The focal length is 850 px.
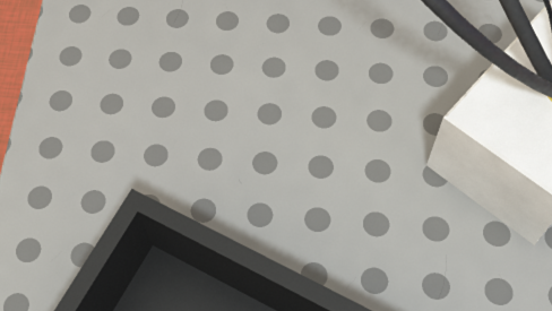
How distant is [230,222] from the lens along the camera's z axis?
64.6cm

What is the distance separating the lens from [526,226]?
2.039 feet

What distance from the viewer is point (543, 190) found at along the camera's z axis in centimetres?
56.8

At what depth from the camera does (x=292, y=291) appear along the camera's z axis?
21.51 inches

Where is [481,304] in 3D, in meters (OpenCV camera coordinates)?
(0.145, 0.106, 0.618)

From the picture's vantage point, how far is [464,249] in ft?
2.085

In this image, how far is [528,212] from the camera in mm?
603

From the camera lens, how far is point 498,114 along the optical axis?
0.587 m

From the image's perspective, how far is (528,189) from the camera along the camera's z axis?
58.0 cm

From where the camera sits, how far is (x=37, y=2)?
1.483m
